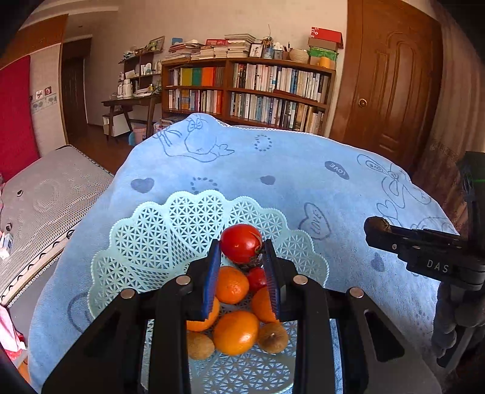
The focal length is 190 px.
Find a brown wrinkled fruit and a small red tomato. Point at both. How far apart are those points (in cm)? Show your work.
Brown wrinkled fruit: pixel (273, 335), depth ≈ 11.6 cm
Small red tomato: pixel (241, 241), depth ≈ 11.4 cm
Offset across the image ≈ 8.5 cm
Depth offset = 11.6 − 11.4 = 0.2 cm
Total distance = √(offset across the image² + depth offset²) = √(8.5² + 0.2²) = 8.5 cm
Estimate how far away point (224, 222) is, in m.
0.226
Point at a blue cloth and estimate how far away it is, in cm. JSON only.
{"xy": [327, 185], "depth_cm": 36.9}
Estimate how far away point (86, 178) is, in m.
0.907
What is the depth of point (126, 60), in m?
1.732
